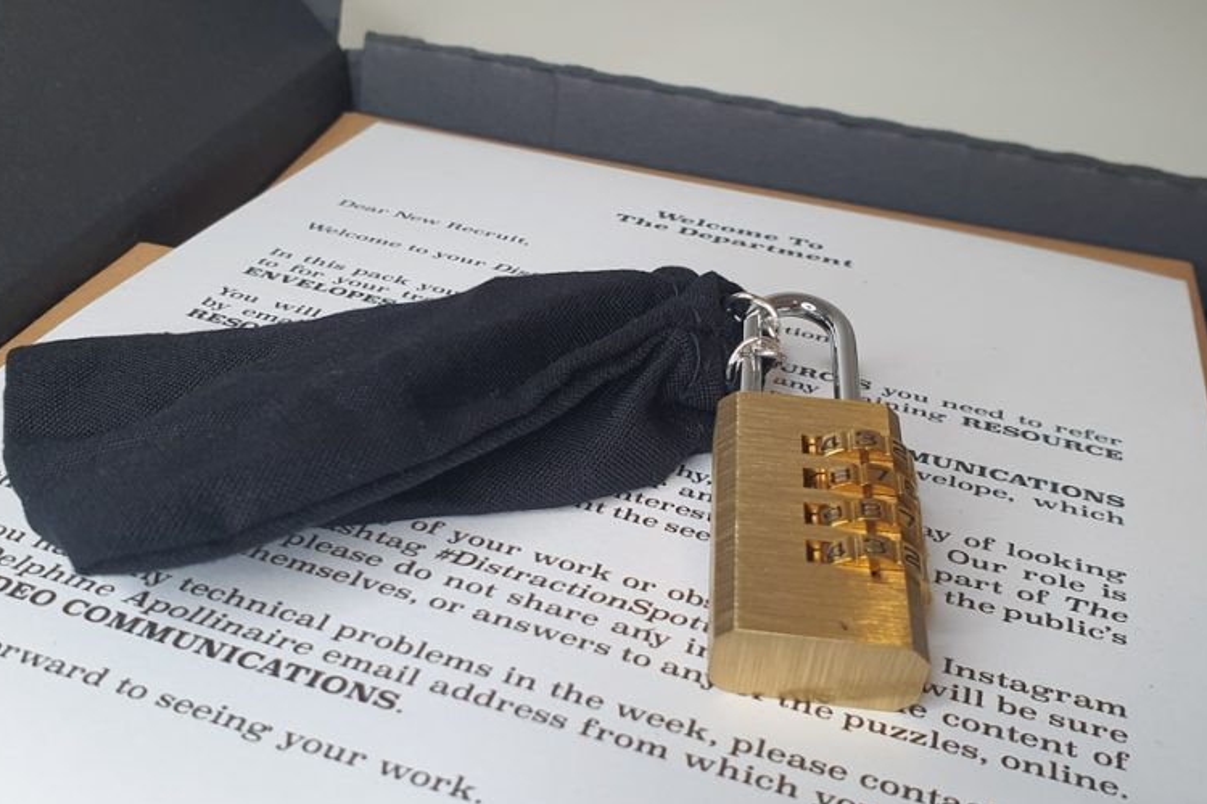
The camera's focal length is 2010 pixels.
[request] the gold combination padlock near (815, 531) or the black cardboard panel near (853, 159) nearer to camera
[reply] The gold combination padlock.
[request] Give the true size of the black drawstring bag along its longest axis.
[reply] 13.3cm.
[request] Is the padlock shackle near (832, 335)'s width under 1cm? Answer yes or no.
[reply] No.
[request] Edge to edge, how wide is the silver metal shackle near (770, 340)?
[reply] 2.2cm.
[request] The gold combination padlock near (815, 531) — how wide is it in reality?
[reply] 3.5cm.
[request] How far is the black drawstring bag from me, looking through this camera?
[reply] 35.1cm.
